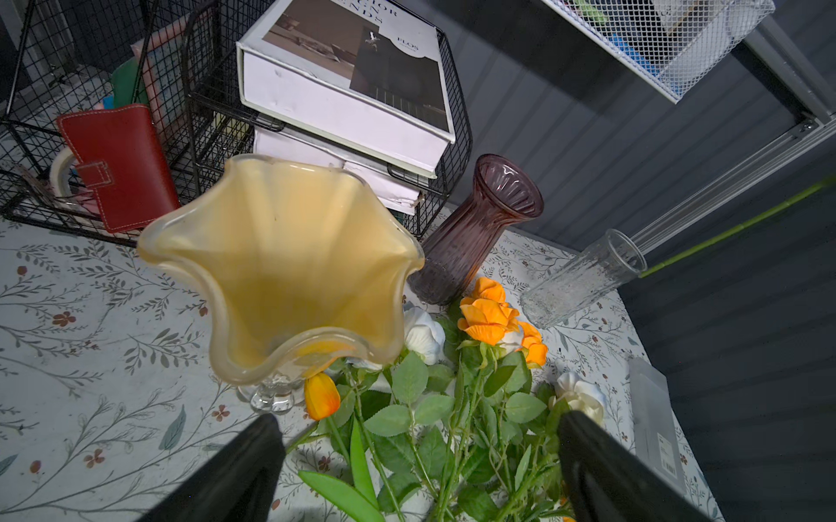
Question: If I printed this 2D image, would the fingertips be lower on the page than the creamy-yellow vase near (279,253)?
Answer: yes

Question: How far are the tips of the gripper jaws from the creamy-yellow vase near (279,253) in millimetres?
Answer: roughly 184 mm

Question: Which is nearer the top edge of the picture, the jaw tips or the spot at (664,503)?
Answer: the jaw tips

